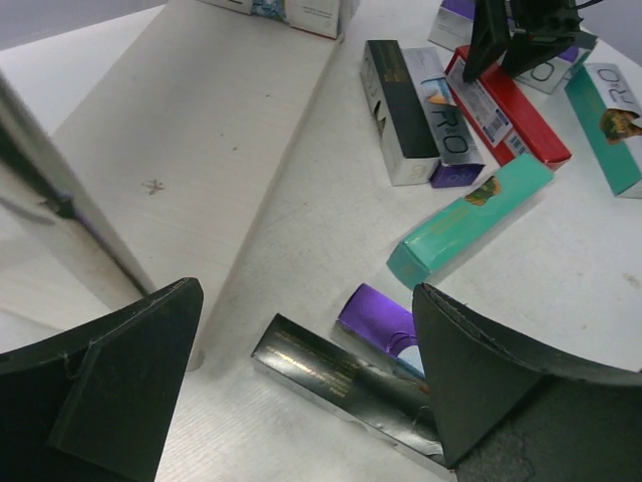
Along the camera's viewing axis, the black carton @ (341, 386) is 28.4cm out.
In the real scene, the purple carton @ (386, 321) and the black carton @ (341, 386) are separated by 6.2cm, point to point.
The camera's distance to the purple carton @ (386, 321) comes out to 31.1cm.
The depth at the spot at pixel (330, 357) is 29.3cm.
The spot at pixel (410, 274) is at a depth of 35.7cm.
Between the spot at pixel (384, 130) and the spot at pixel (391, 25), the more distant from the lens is the spot at pixel (391, 25).
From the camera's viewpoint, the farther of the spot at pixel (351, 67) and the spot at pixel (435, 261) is the spot at pixel (351, 67).
